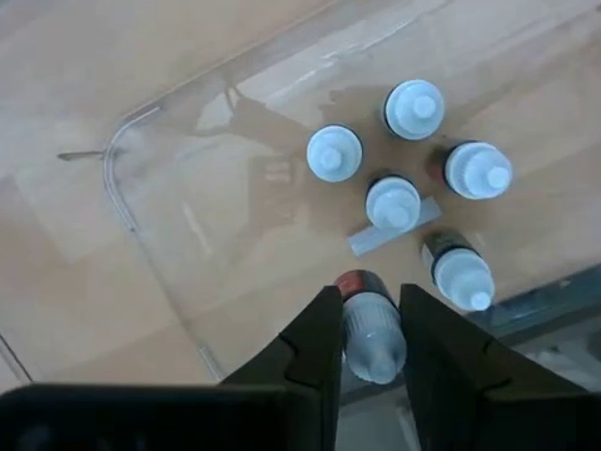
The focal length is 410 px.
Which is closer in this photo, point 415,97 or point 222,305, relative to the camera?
point 415,97

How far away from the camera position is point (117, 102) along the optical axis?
17.2 cm

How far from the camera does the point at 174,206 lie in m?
0.181

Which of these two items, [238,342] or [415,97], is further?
[238,342]

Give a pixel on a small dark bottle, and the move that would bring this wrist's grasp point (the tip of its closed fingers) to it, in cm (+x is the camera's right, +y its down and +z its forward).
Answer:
[371,328], offset (0.0, 0.2, -2.3)

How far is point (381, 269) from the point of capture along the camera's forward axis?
175 millimetres

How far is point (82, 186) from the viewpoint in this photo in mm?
184

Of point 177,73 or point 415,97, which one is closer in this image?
point 415,97

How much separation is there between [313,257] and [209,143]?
0.065m

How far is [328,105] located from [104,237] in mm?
117

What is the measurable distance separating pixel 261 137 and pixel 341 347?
0.347 feet

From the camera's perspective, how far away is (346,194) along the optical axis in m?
0.169

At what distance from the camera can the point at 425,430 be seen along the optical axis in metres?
0.065

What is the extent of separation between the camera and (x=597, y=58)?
0.144 meters

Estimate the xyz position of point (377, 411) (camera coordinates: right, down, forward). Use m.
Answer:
(0.036, 0.088, 0.188)

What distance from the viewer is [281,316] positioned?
0.614 feet

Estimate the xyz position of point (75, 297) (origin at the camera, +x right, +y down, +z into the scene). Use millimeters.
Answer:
(-108, 35, 199)

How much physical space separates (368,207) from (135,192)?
106 mm
